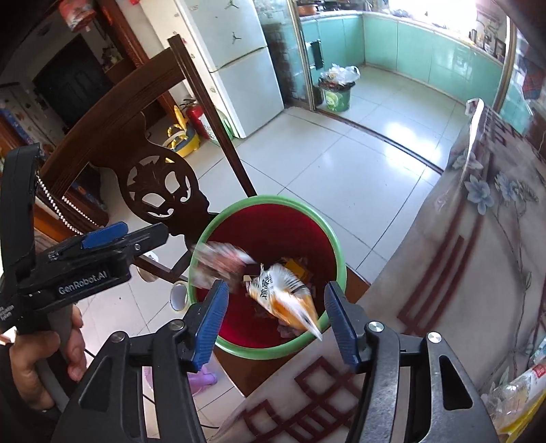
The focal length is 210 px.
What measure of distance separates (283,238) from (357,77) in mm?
1448

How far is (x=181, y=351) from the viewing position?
2.40 inches

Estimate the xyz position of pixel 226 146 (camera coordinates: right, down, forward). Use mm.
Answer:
(-99, -180, 415)

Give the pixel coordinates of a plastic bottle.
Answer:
[519, 385]

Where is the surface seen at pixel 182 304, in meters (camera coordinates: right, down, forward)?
(-0.252, 0.204, 0.520)

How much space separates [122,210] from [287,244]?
5.949 feet

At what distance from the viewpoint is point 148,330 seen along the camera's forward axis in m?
0.995

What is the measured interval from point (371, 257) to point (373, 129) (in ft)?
3.153

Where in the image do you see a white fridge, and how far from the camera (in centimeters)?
(239, 61), 100.4 centimeters

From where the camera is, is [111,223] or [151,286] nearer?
[151,286]

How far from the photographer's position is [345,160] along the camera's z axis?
3.870ft

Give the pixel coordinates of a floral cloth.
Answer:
(478,273)

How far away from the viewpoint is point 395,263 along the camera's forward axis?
7.60 inches

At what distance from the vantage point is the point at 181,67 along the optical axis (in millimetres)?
268

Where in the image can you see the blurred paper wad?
(222, 259)

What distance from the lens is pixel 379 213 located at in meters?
0.977

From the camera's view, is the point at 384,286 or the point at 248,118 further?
the point at 248,118

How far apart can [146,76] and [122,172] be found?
194 millimetres

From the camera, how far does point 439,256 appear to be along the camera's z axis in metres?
0.165

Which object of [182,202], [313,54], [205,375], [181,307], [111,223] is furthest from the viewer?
[111,223]

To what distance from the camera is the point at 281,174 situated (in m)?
1.244
